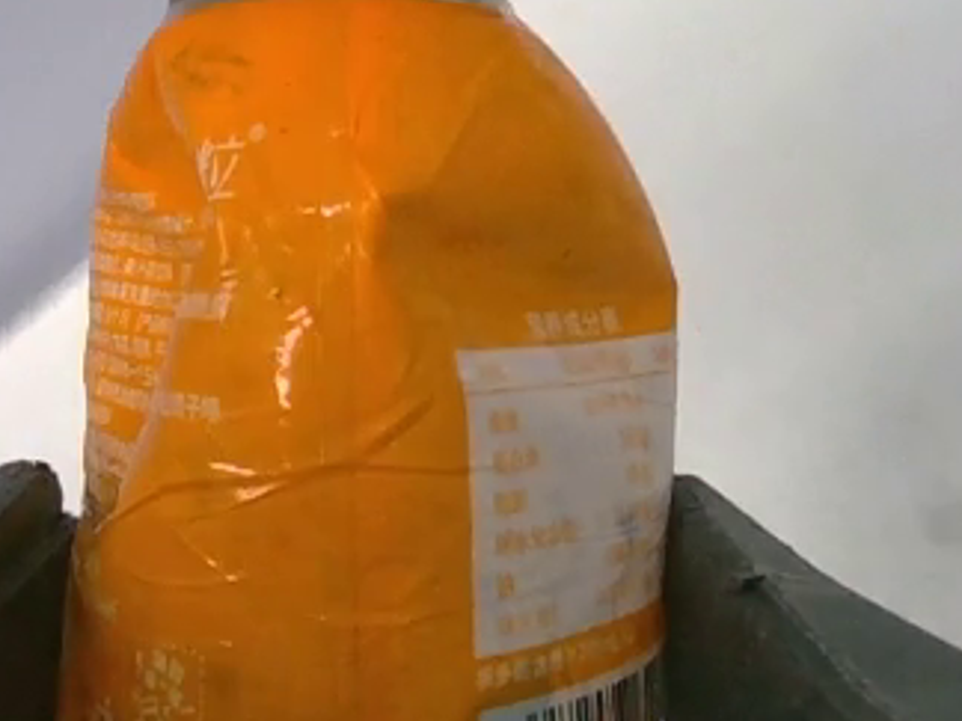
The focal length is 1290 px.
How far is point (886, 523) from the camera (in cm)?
34.8
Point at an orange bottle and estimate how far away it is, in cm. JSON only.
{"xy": [354, 339], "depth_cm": 10.5}
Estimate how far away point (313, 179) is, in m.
0.107
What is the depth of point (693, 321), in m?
0.392
